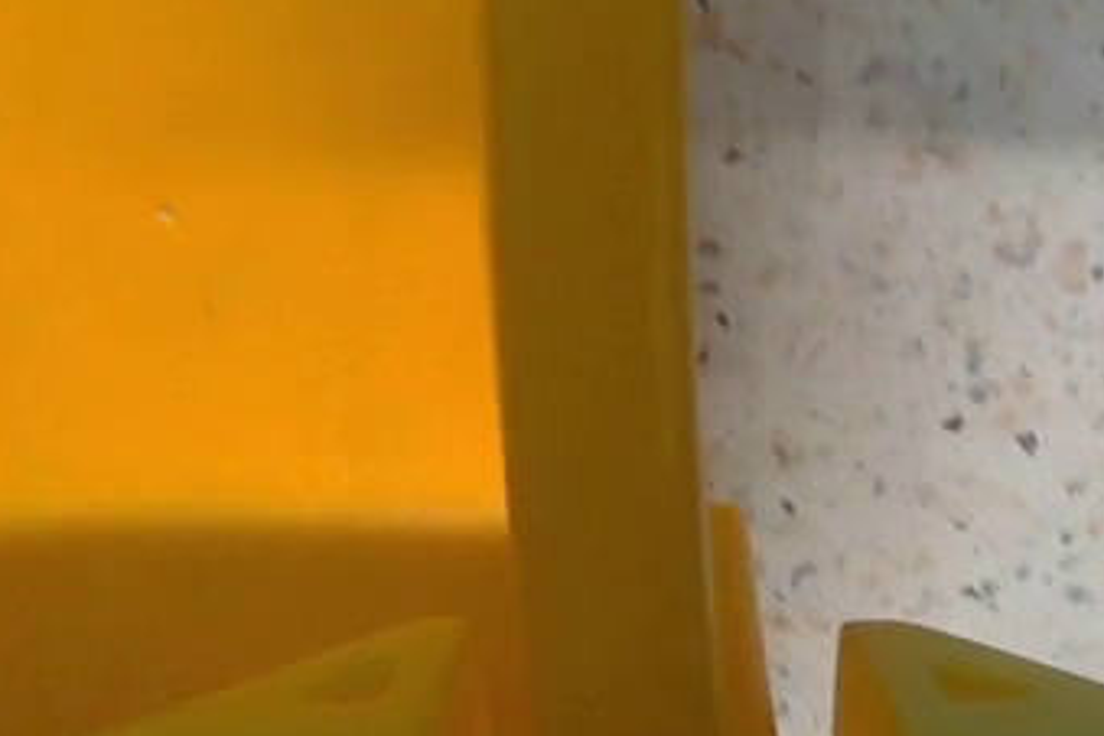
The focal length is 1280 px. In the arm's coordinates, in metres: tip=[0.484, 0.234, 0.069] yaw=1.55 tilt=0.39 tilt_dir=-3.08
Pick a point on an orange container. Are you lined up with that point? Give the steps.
Orange container: at (591, 66)
Spot straight below the gripper: (658, 682)
Error right in the picture ≈ -0.002 m
Error up in the picture ≈ 0.044 m
Picture right, in the arm's axes = (cos(yaw), sin(yaw)) = (cos(1.55), sin(1.55)) = (0.021, 1.000)
Picture up, in the arm's axes = (-sin(yaw), cos(yaw)) = (-1.000, 0.021)
Move = error right × picture right + error up × picture up = -0.002 × (0.021, 1.000) + 0.044 × (-1.000, 0.021) = (-0.044, -0.001) m
Goal = tip + move = (0.484, 0.234) + (-0.044, -0.001) = (0.440, 0.233) m
Length of the move = √((-0.044)² + (-0.001)²) = 0.044 m
Lined up (within 0.02 m)? 0.044 ≥ 0.02, so no
